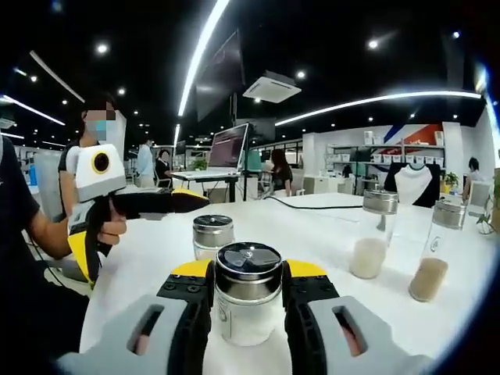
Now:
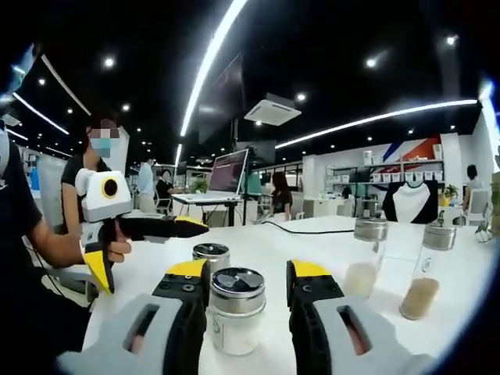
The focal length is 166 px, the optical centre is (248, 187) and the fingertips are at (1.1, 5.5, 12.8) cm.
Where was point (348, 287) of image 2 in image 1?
[356, 263]
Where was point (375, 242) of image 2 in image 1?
[382, 220]
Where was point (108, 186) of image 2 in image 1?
[99, 160]
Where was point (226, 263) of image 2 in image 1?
[231, 236]
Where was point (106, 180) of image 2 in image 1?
[96, 154]
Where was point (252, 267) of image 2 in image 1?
[261, 241]
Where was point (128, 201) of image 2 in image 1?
[121, 176]
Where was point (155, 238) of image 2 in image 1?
[151, 215]
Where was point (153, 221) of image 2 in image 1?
[148, 196]
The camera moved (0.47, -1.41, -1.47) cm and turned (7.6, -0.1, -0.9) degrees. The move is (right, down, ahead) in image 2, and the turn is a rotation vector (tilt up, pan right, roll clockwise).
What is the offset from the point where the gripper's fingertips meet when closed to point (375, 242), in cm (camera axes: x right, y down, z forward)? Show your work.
Match in image 1: (382, 220)
Lens distortion: too large to triangulate
Depth by eye ≈ 15.7 cm
Right of the camera ≈ 16.5 cm
Down from the camera ≈ 7.2 cm
Offset = (right, down, depth) − fingertips = (16.5, 7.2, 15.7) − (1.1, 5.5, 12.8) = (15.4, 1.7, 2.9) cm
Between the fingers? no
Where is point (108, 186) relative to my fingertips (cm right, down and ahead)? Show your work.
Match in image 1: (99, 160)
Lens distortion: too large to triangulate
Depth by eye ≈ 16.3 cm
Right of the camera ≈ -18.6 cm
Down from the camera ≈ -0.1 cm
Offset = (right, down, depth) − fingertips = (-18.6, -0.1, 16.3) − (1.1, 5.5, 12.8) = (-19.7, -5.6, 3.5) cm
Between the fingers? no
